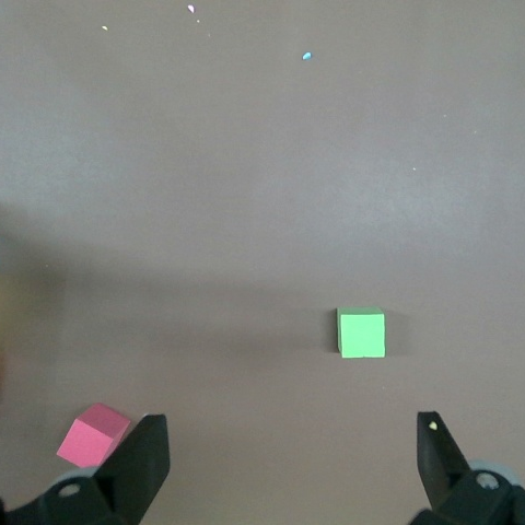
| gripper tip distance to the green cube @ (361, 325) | 412 mm |
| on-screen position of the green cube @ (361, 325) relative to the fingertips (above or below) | above |
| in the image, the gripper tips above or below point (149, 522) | above |
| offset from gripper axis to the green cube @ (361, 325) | right 68 mm, then down 69 mm |
